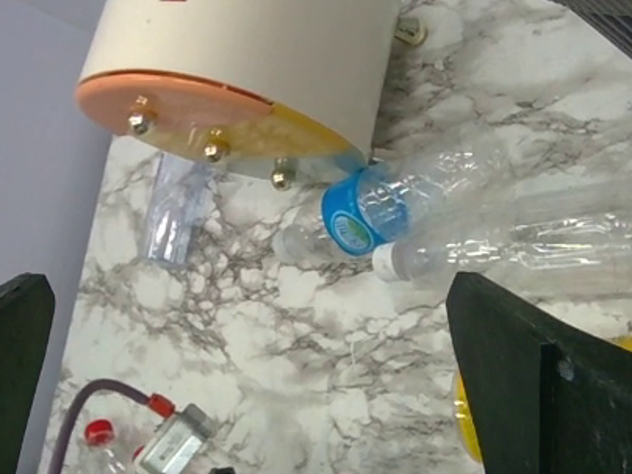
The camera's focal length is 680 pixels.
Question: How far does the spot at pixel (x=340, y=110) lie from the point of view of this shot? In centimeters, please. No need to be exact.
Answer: about 50 cm

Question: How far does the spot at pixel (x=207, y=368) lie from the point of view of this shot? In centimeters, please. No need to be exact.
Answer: about 72 cm

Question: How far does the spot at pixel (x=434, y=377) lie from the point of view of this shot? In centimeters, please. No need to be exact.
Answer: about 53 cm

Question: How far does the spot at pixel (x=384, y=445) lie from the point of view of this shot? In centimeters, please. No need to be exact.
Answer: about 54 cm

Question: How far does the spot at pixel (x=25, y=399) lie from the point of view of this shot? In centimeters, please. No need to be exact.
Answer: about 13 cm

